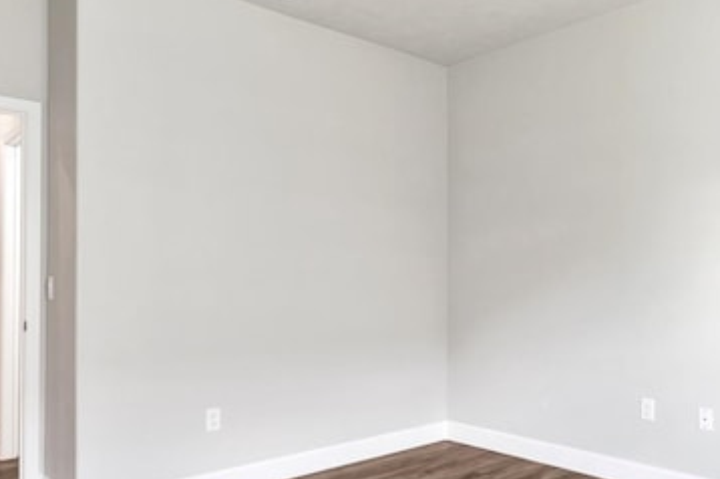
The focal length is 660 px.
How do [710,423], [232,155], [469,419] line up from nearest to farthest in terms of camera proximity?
[710,423]
[232,155]
[469,419]

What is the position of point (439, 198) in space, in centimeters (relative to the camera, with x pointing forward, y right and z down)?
(476, 59, -30)

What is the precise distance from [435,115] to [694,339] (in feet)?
7.91

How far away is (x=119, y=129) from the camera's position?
339 centimetres

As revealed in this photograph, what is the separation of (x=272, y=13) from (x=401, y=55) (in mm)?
1017

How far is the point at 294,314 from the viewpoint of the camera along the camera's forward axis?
3.98 meters

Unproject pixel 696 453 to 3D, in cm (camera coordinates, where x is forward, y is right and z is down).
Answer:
(320, 175, 112)

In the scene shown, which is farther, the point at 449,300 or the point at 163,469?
the point at 449,300

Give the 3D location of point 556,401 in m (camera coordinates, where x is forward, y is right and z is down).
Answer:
(3.93, 1.22, 1.01)

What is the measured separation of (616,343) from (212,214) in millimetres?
2369

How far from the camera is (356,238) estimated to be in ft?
14.1

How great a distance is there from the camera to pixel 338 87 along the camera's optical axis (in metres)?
4.24

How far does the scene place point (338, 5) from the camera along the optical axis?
3.82 metres

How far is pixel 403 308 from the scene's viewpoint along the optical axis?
14.8 feet

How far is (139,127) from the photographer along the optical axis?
345 cm

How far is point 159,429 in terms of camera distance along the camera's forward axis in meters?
3.44

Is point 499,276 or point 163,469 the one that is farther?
point 499,276

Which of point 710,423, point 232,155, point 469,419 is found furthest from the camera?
point 469,419

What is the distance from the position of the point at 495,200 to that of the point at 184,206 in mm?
2026

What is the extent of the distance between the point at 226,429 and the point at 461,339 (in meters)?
1.77

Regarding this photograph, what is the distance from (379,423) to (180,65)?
2476 mm

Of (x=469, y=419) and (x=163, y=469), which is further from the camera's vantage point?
(x=469, y=419)

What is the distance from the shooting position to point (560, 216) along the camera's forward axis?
3969mm
